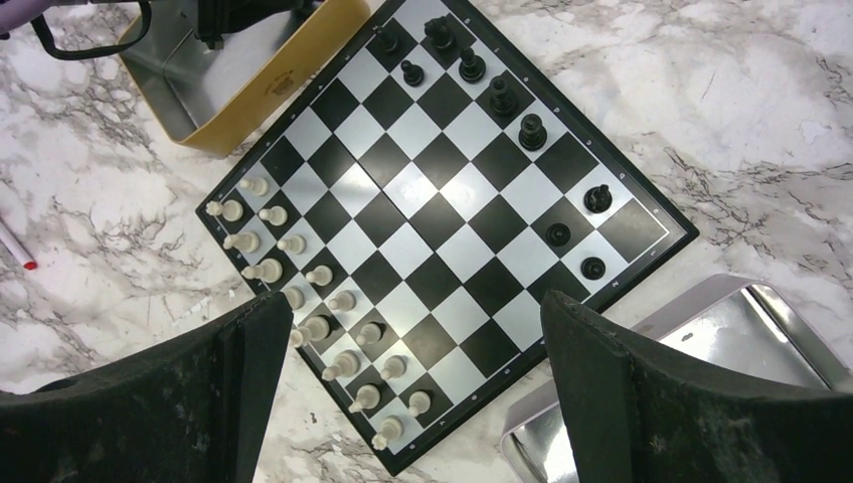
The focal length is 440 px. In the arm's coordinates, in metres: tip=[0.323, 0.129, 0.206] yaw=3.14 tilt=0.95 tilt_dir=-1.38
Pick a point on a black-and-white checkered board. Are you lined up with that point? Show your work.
Black-and-white checkered board: at (412, 190)
Going straight down, the gripper lands at: (485, 282)
Gap right in the image ~ -0.053 m
Gap up in the image ~ 0.069 m
Image right, in the arm's axes = (cos(yaw), sin(yaw)) = (cos(3.14), sin(3.14)) = (-1.000, 0.002)
Image up, in the arm's axes = (-sin(yaw), cos(yaw)) = (-0.002, -1.000)
Move = gap right * image right + gap up * image up = -0.053 * (-1.000, 0.002) + 0.069 * (-0.002, -1.000) = (0.053, -0.069) m
Goal = tip + move = (0.323, 0.129) + (0.053, -0.069) = (0.376, 0.060) m
Length of the move = sqrt(0.053**2 + (-0.069)**2) = 0.087 m
Lined up (within 0.02 m)? 0.087 >= 0.02, so no
